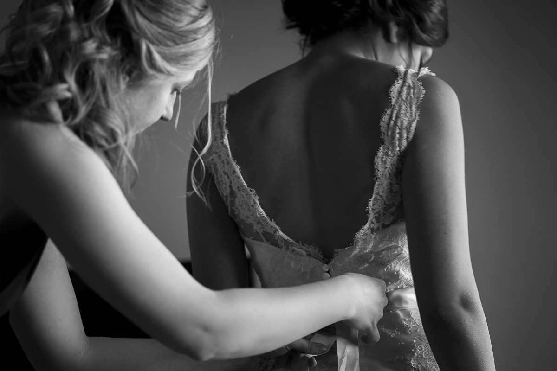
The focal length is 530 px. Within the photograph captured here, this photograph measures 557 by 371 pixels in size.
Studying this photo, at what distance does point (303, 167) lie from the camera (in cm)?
115

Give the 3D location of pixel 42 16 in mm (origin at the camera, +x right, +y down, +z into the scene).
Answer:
(-319, -228, 714)

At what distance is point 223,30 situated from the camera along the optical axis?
118 inches

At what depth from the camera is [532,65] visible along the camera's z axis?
2736mm

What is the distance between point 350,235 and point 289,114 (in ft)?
0.97

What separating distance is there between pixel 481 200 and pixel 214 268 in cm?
201

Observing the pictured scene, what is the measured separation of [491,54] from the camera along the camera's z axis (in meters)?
2.81

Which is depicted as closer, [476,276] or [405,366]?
[405,366]

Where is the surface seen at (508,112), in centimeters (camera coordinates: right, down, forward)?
(122, -39, 280)

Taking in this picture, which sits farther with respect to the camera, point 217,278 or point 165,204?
point 165,204

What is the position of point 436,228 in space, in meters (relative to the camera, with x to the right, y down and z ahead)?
(0.30, 0.08, 1.00)

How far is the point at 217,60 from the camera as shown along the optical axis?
2889 millimetres

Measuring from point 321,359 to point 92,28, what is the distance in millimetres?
819

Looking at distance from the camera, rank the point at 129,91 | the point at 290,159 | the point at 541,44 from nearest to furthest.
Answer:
the point at 129,91 → the point at 290,159 → the point at 541,44

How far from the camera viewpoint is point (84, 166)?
1.97 feet

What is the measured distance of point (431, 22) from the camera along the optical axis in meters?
1.22

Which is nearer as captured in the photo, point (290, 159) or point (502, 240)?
point (290, 159)

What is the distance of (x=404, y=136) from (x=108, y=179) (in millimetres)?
637

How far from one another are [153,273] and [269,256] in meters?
0.65

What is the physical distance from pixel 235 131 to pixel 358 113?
0.99ft

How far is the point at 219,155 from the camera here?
1.25 metres

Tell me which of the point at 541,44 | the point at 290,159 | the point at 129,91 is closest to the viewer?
the point at 129,91

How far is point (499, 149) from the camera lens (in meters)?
2.83
